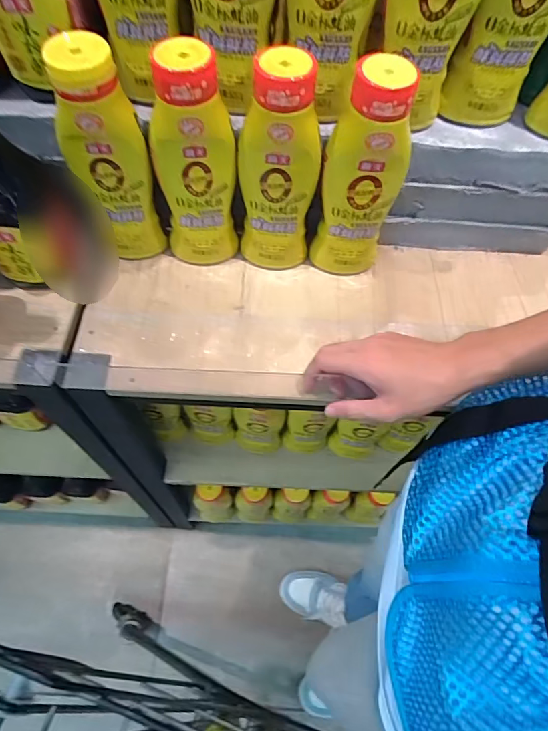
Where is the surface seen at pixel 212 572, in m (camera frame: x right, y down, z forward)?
(-0.156, 0.522, 1.139)

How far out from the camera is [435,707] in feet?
1.135

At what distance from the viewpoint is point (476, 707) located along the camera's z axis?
0.988ft

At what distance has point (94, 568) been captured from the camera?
1160mm

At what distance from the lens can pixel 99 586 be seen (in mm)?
1145

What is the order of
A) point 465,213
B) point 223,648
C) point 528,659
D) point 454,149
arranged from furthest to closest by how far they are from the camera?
1. point 223,648
2. point 465,213
3. point 454,149
4. point 528,659

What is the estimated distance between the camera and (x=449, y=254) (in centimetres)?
57.0

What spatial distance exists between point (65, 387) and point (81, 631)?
93.9 cm

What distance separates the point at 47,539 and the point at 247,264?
1.018 m

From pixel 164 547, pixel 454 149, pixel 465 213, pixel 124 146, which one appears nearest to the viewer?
pixel 124 146

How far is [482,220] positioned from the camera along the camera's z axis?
20.79 inches

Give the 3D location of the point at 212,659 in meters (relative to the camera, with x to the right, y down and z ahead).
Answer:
(-0.145, 0.689, 1.058)

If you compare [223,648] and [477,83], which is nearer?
[477,83]

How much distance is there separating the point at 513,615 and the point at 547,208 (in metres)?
0.433

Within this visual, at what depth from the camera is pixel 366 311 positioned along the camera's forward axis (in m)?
0.522

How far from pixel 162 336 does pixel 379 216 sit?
10.28 inches

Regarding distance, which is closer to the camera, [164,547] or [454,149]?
[454,149]

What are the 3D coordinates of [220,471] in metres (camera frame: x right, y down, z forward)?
(-0.092, 0.184, 0.784)

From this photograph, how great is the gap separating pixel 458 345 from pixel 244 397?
210 millimetres

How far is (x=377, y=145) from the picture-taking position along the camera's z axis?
1.293 ft

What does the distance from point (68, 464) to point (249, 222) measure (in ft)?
1.742

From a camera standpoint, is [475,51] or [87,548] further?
[87,548]

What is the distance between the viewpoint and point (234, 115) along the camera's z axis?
1.461ft
